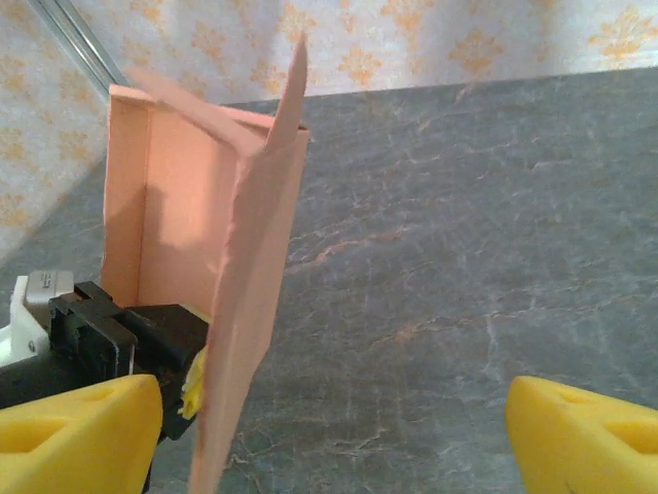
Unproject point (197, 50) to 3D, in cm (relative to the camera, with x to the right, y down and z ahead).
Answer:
(-19.7, -28.1, 58.2)

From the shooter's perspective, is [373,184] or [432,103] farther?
[432,103]

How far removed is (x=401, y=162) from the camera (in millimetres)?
432

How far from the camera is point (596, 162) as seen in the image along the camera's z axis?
0.358 metres

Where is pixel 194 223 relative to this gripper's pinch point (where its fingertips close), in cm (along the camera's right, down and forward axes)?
(-8.5, -4.7, 15.1)

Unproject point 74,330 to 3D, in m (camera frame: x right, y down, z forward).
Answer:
(-0.113, 0.038, 0.175)

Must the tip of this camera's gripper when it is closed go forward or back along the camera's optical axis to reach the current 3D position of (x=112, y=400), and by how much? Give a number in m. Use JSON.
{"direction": "back", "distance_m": 0.017}

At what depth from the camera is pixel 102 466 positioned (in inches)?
2.84

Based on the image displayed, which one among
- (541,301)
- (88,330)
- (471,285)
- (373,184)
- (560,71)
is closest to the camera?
(88,330)

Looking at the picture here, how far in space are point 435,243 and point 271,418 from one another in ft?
0.638

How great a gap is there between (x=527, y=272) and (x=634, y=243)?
8.0 cm

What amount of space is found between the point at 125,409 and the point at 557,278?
0.995ft

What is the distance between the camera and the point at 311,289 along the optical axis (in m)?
0.358

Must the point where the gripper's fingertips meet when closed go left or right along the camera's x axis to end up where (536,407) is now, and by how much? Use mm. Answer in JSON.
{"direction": "right", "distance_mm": 41}

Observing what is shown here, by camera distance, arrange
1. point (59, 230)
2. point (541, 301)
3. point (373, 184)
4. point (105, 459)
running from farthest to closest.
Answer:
point (59, 230), point (373, 184), point (541, 301), point (105, 459)

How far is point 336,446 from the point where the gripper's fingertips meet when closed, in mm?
202

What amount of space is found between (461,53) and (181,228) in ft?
1.291

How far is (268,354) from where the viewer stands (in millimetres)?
328

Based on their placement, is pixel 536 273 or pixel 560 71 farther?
pixel 560 71

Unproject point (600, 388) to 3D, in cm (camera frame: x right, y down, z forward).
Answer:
(16.6, 8.9, 24.6)

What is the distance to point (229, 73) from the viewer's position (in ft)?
1.954

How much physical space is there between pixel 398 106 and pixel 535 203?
225mm

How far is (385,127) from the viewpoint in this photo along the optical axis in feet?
1.579

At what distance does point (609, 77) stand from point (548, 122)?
0.307ft

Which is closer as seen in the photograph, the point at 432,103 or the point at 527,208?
the point at 527,208

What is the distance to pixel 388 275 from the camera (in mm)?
344

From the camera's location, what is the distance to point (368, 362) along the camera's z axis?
0.982 ft
